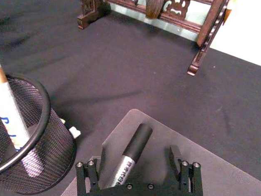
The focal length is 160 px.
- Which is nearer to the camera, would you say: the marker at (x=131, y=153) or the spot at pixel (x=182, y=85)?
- the marker at (x=131, y=153)
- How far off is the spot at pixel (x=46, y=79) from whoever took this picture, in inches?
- about 10.4 in
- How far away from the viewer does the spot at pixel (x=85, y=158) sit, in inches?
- about 7.6 in
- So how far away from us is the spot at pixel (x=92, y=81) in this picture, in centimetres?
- about 26.6 cm
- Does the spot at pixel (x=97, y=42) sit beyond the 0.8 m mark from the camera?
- no
